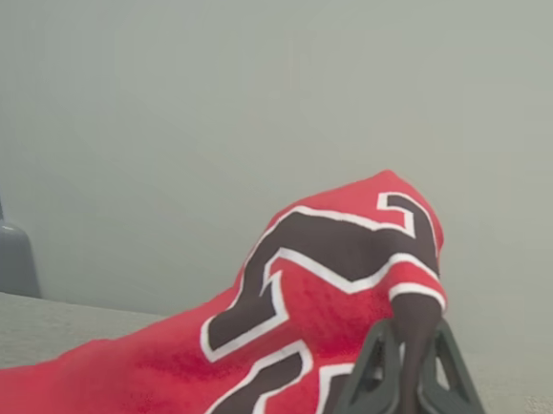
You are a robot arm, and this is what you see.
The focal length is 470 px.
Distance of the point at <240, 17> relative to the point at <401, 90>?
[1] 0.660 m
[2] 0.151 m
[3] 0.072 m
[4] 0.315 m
2
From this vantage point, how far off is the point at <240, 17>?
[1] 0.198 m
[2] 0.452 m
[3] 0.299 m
2
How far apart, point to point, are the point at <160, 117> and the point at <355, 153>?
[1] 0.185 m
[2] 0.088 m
1
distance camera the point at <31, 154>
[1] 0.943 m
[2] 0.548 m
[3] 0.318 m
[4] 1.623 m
2
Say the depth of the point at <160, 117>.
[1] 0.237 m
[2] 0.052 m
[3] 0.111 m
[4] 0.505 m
4
